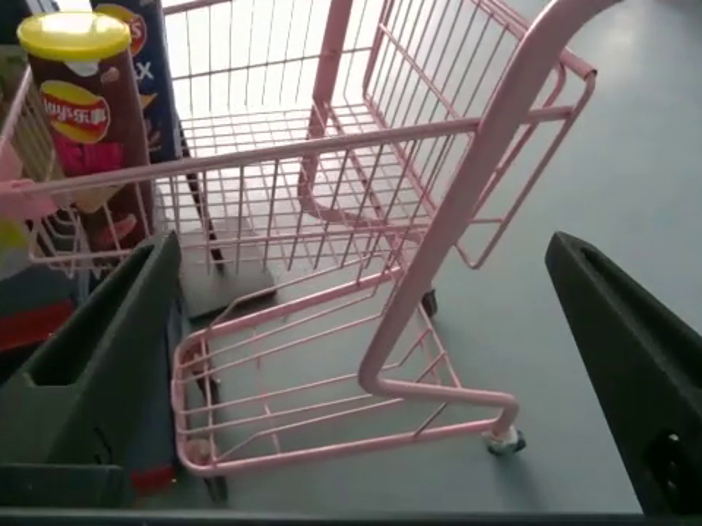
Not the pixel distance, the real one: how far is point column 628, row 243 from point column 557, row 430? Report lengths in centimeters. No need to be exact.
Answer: 65cm.
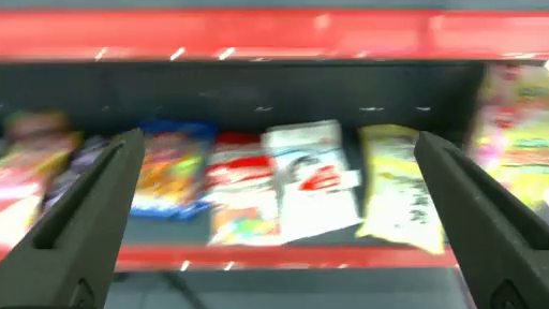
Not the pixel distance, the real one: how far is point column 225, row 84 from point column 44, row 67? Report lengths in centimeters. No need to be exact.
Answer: 36cm.
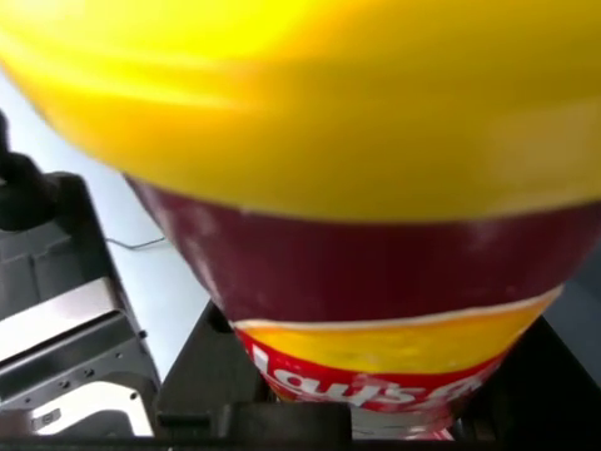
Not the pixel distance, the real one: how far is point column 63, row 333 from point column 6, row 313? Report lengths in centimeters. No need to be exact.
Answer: 7cm.
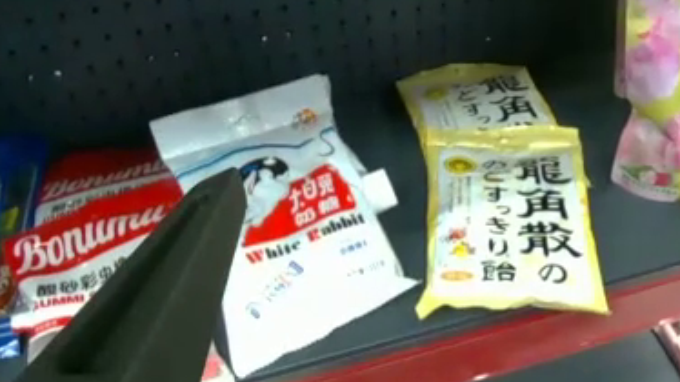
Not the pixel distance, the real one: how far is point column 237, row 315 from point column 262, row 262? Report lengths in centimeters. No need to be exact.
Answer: 4cm.
